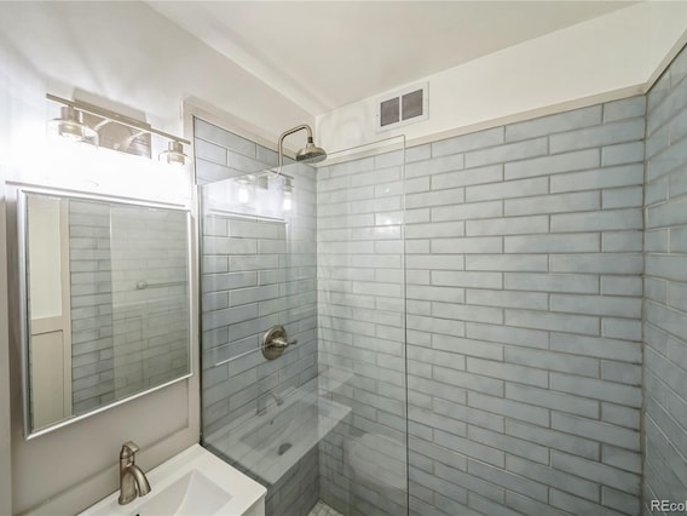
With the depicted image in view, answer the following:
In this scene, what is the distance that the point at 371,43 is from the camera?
4.10ft

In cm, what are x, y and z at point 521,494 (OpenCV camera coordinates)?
(82, 109, 122)

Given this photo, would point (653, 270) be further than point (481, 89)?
No

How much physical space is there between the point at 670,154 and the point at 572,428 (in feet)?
3.60

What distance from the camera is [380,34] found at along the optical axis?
1201 mm

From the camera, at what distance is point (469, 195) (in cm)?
134

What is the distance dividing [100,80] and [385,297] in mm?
1353

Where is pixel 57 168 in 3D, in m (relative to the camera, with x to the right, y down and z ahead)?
(-0.88, -0.27, 0.81)

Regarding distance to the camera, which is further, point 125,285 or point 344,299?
point 344,299

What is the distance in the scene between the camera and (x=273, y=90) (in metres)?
1.54

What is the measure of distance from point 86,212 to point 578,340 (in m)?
1.92

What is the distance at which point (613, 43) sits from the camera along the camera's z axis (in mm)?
1061

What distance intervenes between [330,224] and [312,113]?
975 mm

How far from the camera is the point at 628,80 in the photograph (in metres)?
1.04

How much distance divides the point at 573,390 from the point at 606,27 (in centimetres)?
150

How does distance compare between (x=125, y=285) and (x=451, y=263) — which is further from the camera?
(x=451, y=263)

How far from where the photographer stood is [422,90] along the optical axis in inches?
58.5

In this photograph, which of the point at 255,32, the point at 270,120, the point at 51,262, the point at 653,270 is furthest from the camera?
the point at 270,120

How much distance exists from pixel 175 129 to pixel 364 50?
0.95m

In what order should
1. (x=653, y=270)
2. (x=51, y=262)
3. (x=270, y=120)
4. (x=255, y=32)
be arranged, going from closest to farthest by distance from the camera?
(x=51, y=262) < (x=653, y=270) < (x=255, y=32) < (x=270, y=120)

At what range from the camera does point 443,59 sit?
1.35 meters

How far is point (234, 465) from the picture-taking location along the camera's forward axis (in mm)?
1179

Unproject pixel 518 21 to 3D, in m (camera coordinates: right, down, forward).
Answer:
(0.74, -1.00, 1.12)
